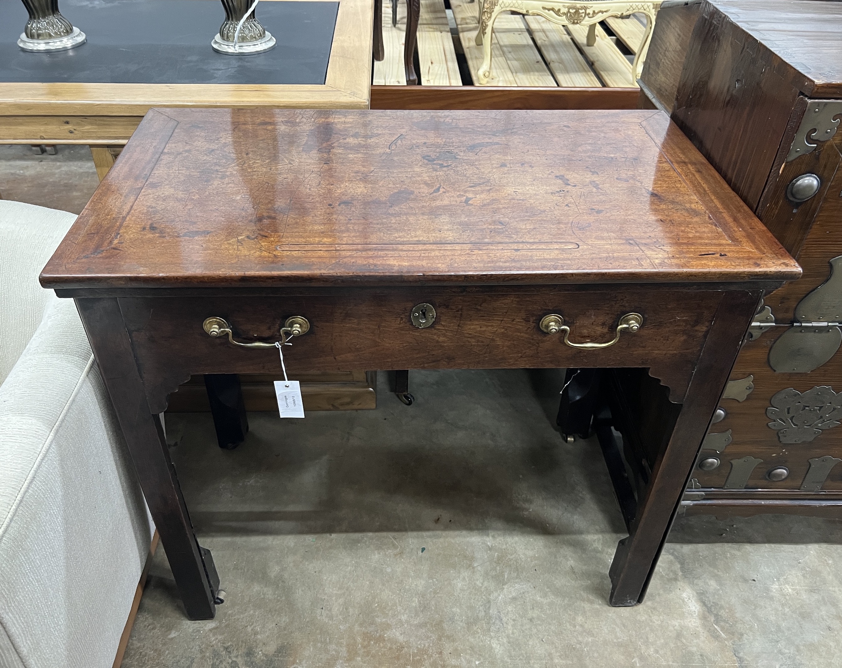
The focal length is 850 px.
Measured point to point, the table top at (413, 203) and the table apron at (413, 346) are 18.9 cm apart.
Along the camera's viewing axis, the table top at (413, 203) is 111.5 cm out.
The estimated depth of the table apron at (413, 346) from the camera is 108.1 cm.
The picture puts pixel (760, 406) at a depth of 132.2 cm.
Comparing pixel (754, 450) and pixel (254, 268), the more distant object is pixel (754, 450).
